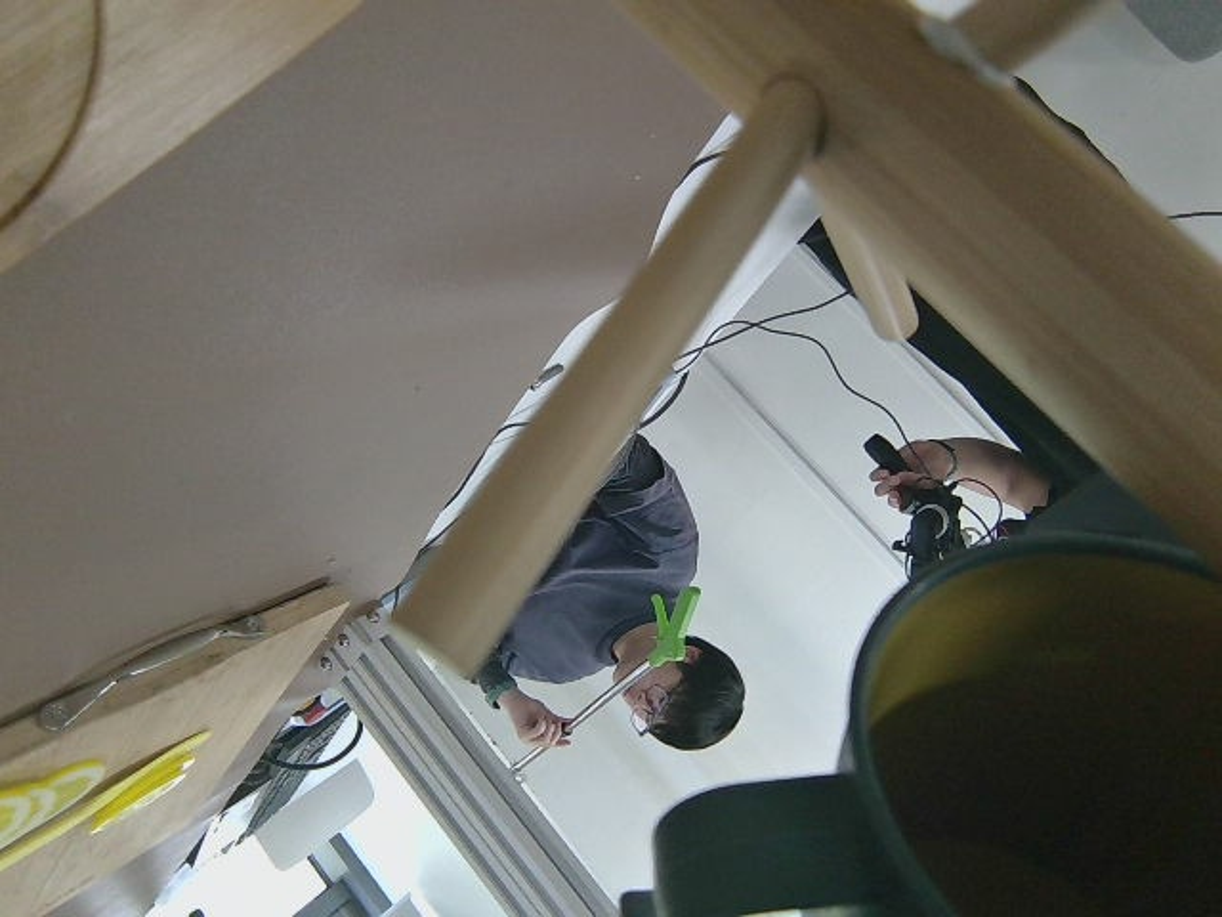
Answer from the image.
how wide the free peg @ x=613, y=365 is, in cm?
About 1.0cm.
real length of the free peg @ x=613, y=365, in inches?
My estimate is 3.3in.
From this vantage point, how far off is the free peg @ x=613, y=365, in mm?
104mm from the camera.
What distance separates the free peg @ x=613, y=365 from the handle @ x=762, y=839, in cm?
That's roughly 6.3cm.
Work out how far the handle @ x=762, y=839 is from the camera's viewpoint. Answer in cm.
It's 11.3cm away.
